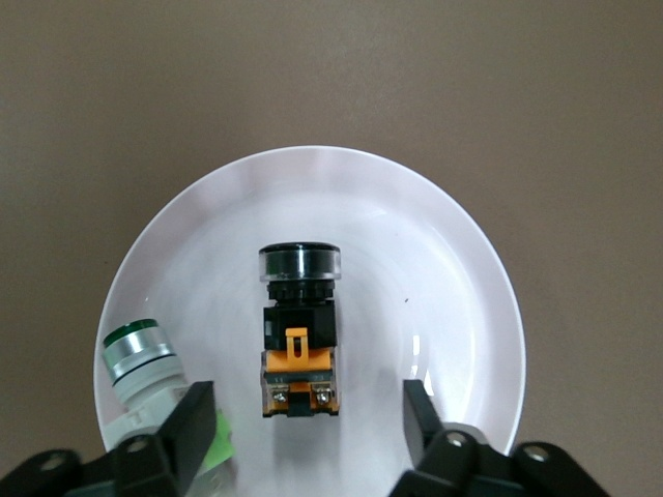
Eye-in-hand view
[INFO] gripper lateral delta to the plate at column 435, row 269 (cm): right by 5.9
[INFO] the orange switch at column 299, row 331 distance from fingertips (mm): 30
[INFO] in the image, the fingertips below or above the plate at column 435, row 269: below
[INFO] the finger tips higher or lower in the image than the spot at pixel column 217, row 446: higher
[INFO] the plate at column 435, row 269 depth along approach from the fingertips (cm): 3.1
